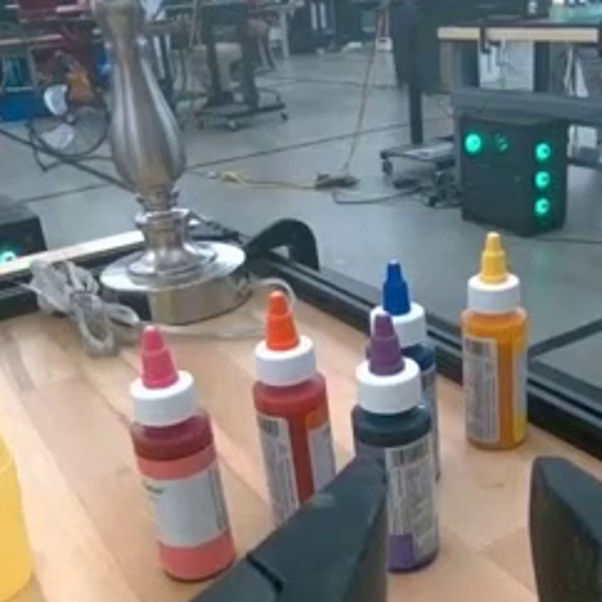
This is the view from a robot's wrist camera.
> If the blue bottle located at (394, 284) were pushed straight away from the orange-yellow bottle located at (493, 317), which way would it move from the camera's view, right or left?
left
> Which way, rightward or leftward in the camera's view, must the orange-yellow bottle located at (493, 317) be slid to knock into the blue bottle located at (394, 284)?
leftward
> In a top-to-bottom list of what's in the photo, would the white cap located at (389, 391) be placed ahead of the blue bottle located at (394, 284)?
no
